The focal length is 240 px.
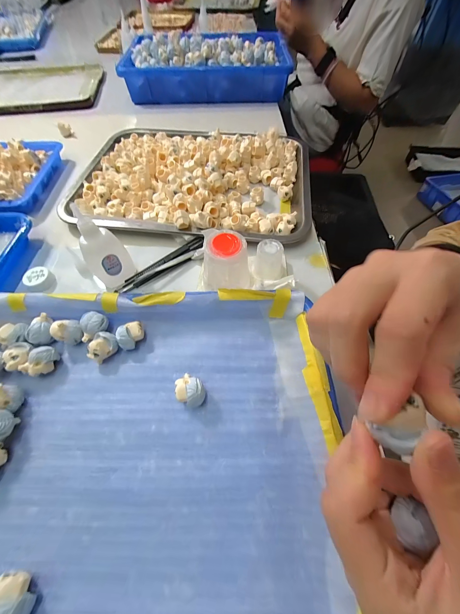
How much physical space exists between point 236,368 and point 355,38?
3.038ft

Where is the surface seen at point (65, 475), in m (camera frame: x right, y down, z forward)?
(-0.130, 0.133, 0.189)

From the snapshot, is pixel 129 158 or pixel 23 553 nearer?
pixel 23 553

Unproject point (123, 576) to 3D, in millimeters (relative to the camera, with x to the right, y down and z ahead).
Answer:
(-71, 180, 159)

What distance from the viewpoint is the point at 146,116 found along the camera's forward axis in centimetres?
53.1

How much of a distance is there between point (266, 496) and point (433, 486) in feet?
0.414

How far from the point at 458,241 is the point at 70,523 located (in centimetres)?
43.1

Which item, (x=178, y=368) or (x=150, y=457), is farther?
(x=178, y=368)

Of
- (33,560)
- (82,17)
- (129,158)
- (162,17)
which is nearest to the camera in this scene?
(33,560)

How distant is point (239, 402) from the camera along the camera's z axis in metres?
0.215

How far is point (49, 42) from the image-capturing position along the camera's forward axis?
2.448 feet

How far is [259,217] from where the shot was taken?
0.320m

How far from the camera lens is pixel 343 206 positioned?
53.8cm

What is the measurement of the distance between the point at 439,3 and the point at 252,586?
2.696 m

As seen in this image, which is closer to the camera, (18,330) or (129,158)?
(18,330)

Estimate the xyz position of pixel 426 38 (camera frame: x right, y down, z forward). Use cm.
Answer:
(126.7, -173.0, 153.7)

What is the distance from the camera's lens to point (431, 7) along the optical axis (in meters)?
1.450

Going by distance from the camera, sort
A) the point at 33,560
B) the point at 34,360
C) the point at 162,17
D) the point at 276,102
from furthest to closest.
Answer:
the point at 162,17, the point at 276,102, the point at 34,360, the point at 33,560

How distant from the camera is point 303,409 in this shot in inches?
7.85

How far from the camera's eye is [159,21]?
0.852m

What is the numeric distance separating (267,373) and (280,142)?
1.301 ft

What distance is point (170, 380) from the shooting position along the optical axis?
223 mm

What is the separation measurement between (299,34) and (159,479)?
39.54 inches
